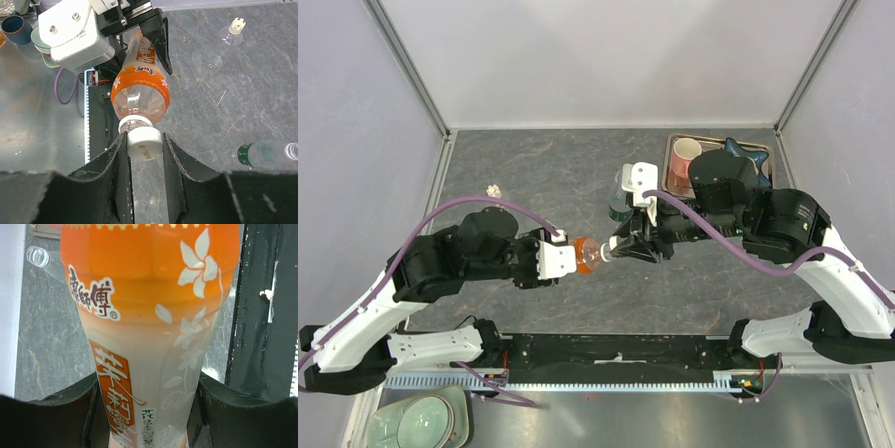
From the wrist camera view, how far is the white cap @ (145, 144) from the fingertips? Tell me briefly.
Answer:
1.5 centimetres away.
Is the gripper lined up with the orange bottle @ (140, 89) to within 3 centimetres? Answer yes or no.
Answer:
yes
